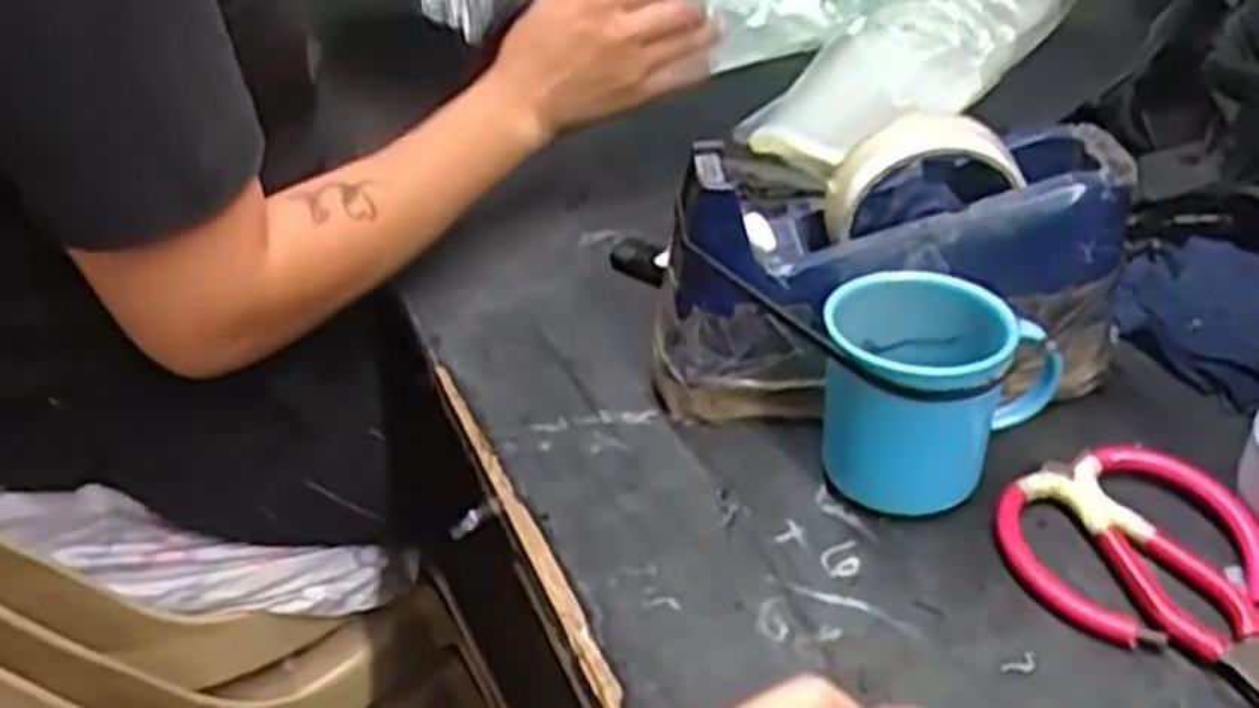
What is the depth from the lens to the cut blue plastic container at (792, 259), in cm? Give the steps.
Edge pixels: (663, 280), (1123, 259)
Physical span parallel to the image plane ≈ 21.2 cm
Span in pixels = √((1123 - 663)² + (280 - 259)²) = 460 px
Focal length ≈ 1130 px
Distance = focal length × physical span / span in pixels = 1130 × 21.2 / 460 = 52.1 cm
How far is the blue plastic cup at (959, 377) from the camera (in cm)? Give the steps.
Edge pixels: (931, 272), (931, 515)
Physical span parallel to the image plane ≈ 10.4 cm
Span in pixels = 515 - 272 = 243 px
Distance = focal length × physical span / span in pixels = 1130 × 10.4 / 243 = 48.4 cm
